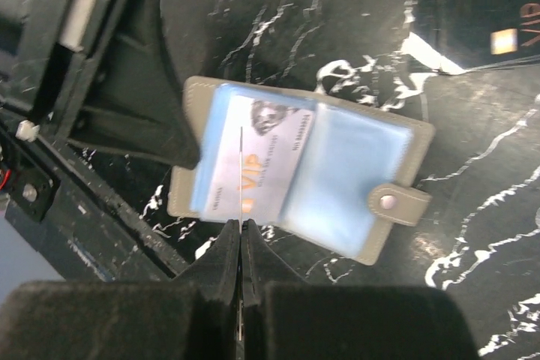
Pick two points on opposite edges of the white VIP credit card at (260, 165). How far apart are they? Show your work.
True size ≈ 5.4 cm
Opposite edges: (217, 154), (293, 174)
Size in the image = √((293 − 217)² + (174 − 154)²) = 79 px
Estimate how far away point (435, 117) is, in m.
0.195
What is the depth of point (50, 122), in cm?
15.6
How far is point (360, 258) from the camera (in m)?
0.230
